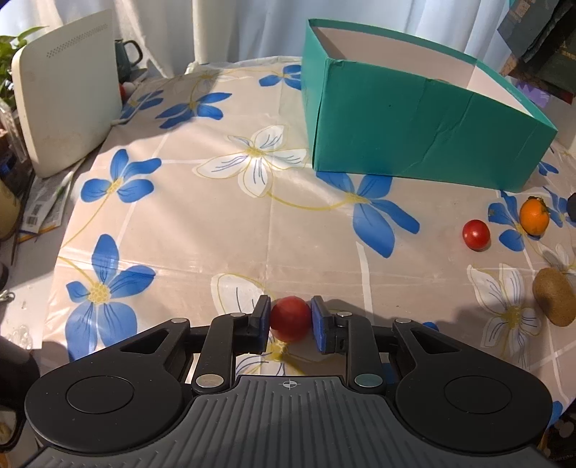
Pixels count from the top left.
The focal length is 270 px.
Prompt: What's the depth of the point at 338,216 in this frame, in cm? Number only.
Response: 21.6

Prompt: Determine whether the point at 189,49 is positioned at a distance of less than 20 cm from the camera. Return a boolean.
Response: false

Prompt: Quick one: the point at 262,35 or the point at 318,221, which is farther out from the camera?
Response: point at 262,35

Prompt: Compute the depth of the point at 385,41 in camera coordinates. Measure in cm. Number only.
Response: 29.1

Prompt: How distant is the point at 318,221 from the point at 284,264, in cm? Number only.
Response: 4.7

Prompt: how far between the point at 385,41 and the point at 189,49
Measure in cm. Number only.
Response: 35.7

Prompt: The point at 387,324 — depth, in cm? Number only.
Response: 16.7

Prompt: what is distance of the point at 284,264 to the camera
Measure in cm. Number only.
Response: 19.1

